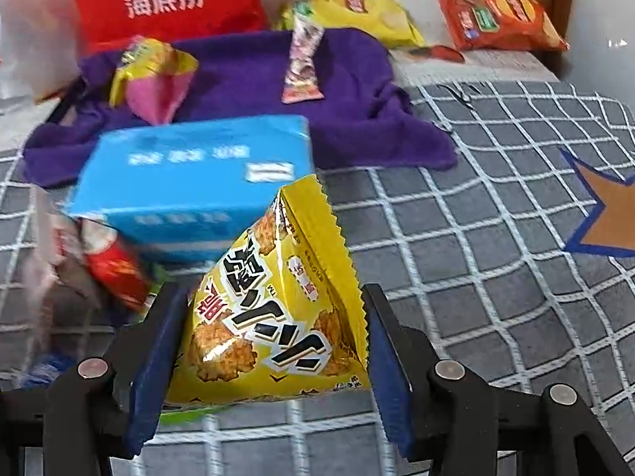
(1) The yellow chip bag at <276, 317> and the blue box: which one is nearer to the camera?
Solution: yellow chip bag
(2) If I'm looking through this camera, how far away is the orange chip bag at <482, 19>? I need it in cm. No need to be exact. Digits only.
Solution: 45
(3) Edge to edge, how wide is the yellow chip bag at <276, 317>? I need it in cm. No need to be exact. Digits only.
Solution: 4
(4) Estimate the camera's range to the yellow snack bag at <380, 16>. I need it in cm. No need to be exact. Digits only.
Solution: 46
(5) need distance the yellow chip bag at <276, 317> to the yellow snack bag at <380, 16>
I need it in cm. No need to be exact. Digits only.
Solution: 46
